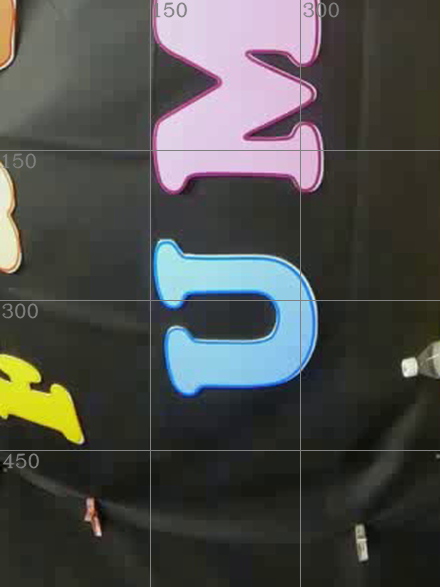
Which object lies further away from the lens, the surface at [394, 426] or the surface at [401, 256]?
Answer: The surface at [394, 426].
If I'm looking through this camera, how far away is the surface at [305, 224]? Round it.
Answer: About 79 cm.
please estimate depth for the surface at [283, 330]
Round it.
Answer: About 88 cm.
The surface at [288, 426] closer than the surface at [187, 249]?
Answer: No.
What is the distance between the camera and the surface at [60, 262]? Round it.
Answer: About 88 cm.
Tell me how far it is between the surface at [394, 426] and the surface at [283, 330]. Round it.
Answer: About 41 cm.
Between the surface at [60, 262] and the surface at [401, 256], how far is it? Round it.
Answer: About 71 cm.
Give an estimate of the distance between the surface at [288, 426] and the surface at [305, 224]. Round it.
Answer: About 47 cm.
